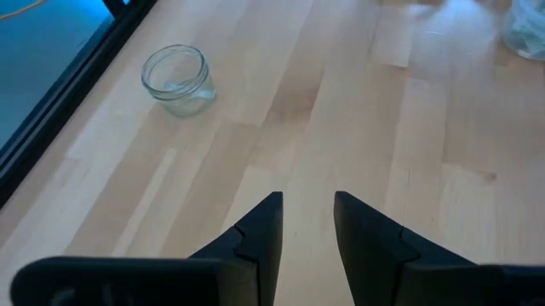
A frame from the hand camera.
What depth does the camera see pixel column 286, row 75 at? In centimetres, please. Looks like 34.6cm.
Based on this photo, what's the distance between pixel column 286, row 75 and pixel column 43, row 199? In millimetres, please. Roughly 308mm.
